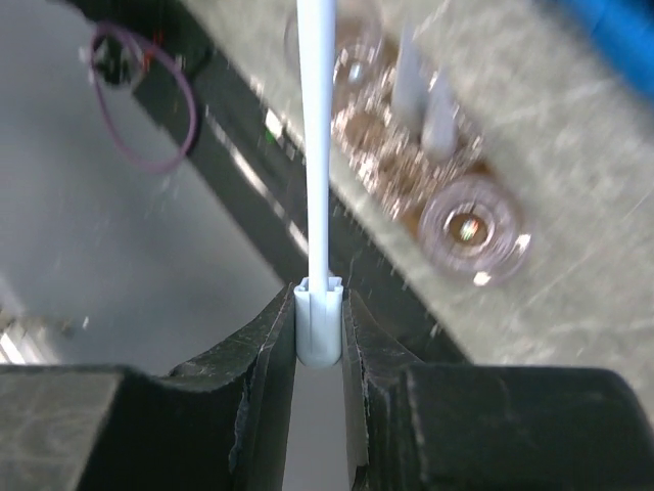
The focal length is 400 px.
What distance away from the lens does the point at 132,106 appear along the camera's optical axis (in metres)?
0.51

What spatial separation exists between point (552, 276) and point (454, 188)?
15.4 centimetres

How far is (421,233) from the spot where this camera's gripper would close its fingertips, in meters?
0.23

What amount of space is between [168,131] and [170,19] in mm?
134

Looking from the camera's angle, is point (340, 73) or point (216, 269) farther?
point (216, 269)

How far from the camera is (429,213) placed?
0.34 m

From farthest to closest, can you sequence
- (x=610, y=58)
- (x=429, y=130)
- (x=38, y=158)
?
(x=38, y=158)
(x=610, y=58)
(x=429, y=130)

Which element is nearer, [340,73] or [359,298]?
[340,73]

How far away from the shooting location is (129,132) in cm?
51.6

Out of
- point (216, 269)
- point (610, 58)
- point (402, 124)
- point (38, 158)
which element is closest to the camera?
point (402, 124)

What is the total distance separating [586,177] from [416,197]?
0.614ft

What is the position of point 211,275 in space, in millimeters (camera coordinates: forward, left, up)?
(499, 154, -40)

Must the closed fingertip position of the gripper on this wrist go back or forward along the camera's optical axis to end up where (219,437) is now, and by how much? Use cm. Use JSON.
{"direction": "back", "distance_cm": 10.2}

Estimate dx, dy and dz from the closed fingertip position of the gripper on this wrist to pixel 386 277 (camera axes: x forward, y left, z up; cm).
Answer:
(29.3, -6.3, -1.9)

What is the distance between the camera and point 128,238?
529 mm

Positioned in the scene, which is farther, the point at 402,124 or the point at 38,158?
the point at 38,158

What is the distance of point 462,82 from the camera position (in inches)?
15.99

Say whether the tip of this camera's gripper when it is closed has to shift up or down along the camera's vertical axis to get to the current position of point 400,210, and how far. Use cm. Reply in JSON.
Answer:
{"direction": "up", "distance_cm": 4.6}

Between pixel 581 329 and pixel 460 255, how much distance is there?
0.14 meters

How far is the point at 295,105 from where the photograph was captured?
45.6 centimetres

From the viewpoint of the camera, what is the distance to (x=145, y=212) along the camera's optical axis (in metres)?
0.52

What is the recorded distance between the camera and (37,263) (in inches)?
22.70

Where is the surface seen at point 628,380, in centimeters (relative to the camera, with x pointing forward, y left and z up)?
(38.7, -28.7, -13.3)

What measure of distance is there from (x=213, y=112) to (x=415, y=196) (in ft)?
0.95

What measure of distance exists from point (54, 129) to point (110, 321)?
0.28m

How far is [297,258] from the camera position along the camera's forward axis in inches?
18.34

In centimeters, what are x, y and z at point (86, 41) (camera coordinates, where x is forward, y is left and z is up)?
(52.2, 32.6, 26.5)
